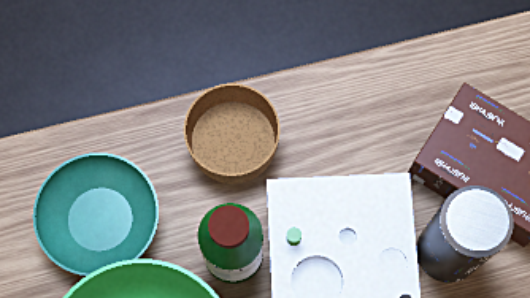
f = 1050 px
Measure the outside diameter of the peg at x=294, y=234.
approximately 0.5 in
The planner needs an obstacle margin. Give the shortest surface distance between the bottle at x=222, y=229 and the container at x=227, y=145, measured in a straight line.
approximately 1.3 in
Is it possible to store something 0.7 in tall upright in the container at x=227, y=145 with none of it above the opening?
yes
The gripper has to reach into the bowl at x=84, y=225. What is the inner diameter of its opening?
approximately 3.9 in
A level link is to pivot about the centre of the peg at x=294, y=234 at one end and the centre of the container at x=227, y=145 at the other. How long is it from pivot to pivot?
approximately 4.1 in
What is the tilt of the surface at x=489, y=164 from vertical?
approximately 90°
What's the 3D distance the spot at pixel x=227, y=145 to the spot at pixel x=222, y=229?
approximately 6.1 in
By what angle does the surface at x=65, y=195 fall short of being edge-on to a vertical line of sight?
approximately 60°
